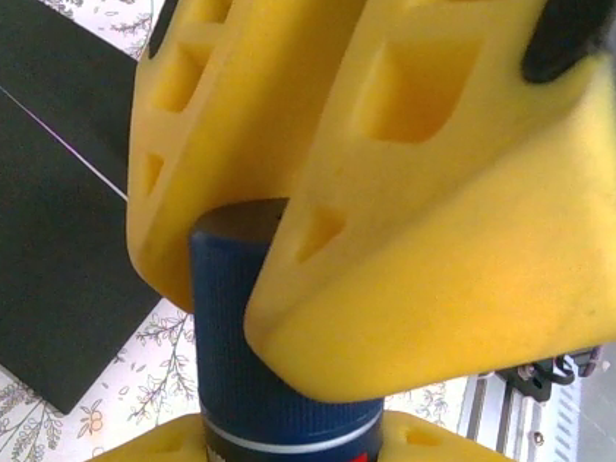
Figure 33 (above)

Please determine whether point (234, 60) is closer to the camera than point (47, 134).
yes
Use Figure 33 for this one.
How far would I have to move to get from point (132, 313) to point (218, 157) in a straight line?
232 millimeters
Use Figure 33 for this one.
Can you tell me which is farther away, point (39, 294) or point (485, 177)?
point (39, 294)
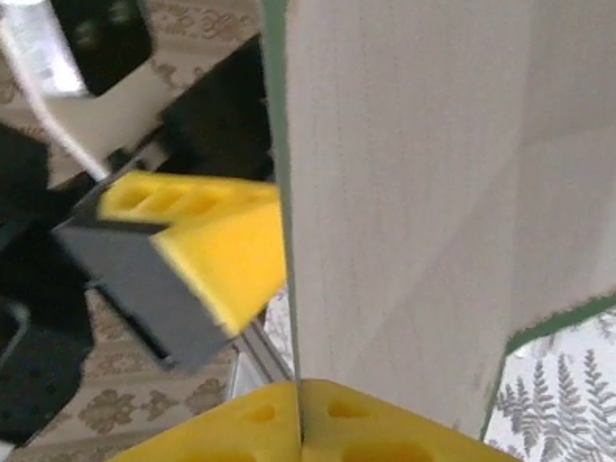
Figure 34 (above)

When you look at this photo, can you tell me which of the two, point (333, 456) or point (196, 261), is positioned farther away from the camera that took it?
point (196, 261)
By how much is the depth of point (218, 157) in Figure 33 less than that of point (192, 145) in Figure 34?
154 millimeters
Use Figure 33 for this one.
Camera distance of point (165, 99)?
85 millimeters
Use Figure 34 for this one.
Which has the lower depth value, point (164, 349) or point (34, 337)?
point (164, 349)
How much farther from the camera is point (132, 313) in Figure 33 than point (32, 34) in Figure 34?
103 millimeters
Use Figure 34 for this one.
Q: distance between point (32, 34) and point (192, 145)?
69 millimeters
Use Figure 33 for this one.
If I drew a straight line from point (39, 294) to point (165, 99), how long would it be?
216 millimeters
